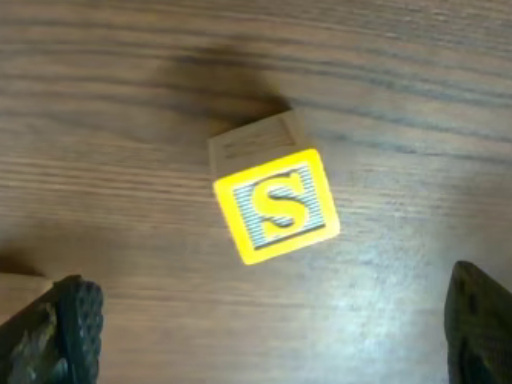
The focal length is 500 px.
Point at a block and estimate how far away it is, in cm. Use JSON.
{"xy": [266, 163], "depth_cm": 13.7}
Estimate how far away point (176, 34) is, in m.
0.151
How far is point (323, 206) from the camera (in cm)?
14.2
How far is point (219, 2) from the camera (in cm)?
14.9
